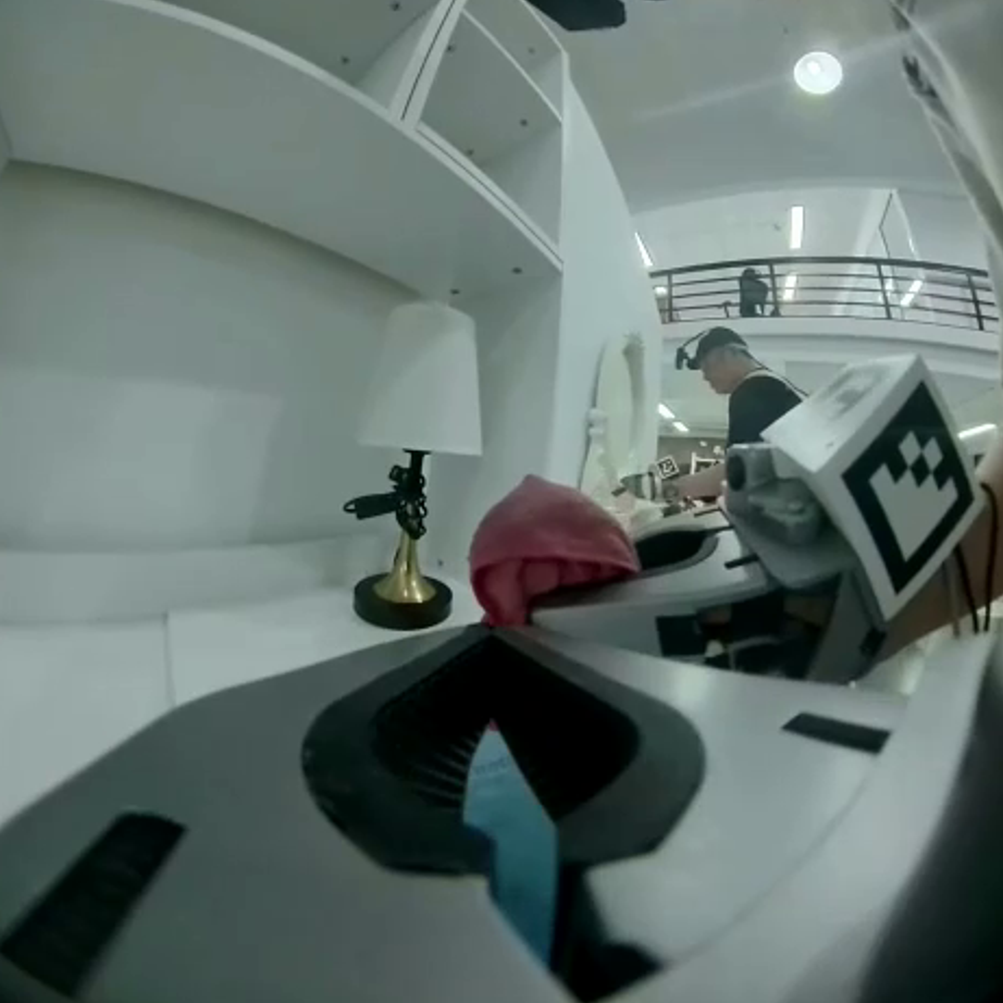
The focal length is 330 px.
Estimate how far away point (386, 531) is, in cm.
53.9
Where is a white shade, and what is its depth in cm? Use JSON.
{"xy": [425, 392], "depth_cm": 34.1}
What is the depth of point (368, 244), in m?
0.40
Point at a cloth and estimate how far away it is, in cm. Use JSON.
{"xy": [545, 540], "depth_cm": 13.1}
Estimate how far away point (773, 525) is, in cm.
10.2
